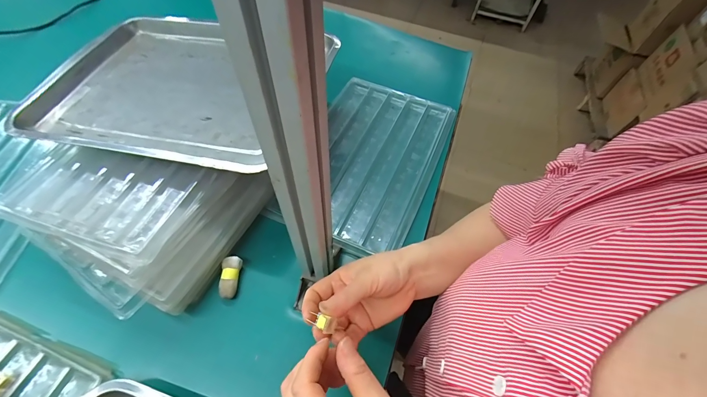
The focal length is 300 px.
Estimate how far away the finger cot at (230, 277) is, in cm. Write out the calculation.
Endpoints: (233, 255), (224, 298)
Real size ≈ 5.6 cm
Apparent size = √((233 − 224)² + (298 − 255)²) = 44 px
Depth = focal length × real size / apparent size = 300 × 5.6 / 44 = 38.2 cm
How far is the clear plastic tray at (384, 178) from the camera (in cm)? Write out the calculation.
Endpoints: (360, 79), (360, 257)
Real size ≈ 29.4 cm
Apparent size = 257 − 79 = 178 px
Depth = focal length × real size / apparent size = 300 × 29.4 / 178 = 49.6 cm
